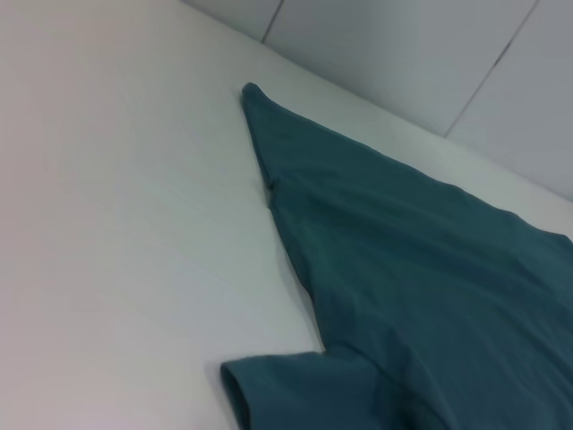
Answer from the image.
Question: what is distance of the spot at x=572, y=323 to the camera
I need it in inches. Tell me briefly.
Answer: The spot at x=572, y=323 sits 20.3 inches from the camera.

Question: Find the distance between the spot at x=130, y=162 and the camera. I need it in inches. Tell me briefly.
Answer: The estimated depth of the spot at x=130, y=162 from the camera is 14.3 inches.

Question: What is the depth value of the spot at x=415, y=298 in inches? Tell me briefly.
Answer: The spot at x=415, y=298 has a depth from the camera of 15.8 inches.

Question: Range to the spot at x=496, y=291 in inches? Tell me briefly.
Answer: The z-distance from the camera to the spot at x=496, y=291 is 19.4 inches.

